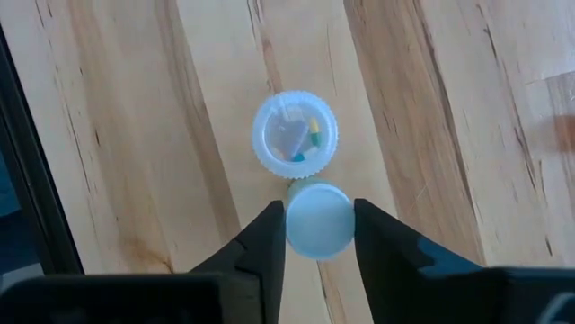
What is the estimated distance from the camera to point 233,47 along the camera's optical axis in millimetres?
159

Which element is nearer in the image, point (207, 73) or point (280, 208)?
point (280, 208)

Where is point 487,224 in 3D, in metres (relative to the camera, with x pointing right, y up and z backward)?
(0.113, -0.036, -0.168)

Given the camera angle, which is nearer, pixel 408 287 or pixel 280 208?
pixel 408 287

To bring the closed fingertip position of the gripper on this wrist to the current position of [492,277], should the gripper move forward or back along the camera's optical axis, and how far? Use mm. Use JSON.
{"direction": "back", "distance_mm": 69}

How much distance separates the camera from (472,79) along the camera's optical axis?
162 millimetres

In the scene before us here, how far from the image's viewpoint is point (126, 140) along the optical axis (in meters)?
0.162

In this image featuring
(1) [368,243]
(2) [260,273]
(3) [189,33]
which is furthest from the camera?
(3) [189,33]

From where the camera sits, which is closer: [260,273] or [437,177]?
[260,273]

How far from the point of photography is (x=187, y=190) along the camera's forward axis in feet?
0.539

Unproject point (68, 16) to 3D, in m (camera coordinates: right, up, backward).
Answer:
(-0.122, 0.080, -0.157)

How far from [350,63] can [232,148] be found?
3.18 inches

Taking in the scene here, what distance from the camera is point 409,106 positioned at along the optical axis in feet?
0.533

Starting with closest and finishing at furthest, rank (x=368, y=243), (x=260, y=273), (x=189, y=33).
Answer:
(x=260, y=273)
(x=368, y=243)
(x=189, y=33)

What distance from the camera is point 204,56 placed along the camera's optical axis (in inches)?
6.26

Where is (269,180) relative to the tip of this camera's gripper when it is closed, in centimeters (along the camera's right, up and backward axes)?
(-2.4, 0.9, -5.6)

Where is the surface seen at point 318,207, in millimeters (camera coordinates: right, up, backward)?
(9, -16, -103)

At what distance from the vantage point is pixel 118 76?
0.159m

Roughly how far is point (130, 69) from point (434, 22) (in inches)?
6.66

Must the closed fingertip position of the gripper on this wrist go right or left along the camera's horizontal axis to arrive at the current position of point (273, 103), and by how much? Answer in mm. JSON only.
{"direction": "left", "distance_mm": 17}

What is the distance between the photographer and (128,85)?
16.0 cm

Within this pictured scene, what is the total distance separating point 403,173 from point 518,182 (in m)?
0.068

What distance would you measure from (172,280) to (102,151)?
158mm

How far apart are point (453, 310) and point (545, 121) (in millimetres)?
172

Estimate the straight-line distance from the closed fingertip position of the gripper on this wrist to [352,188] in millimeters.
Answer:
61

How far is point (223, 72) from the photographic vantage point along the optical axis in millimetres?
160
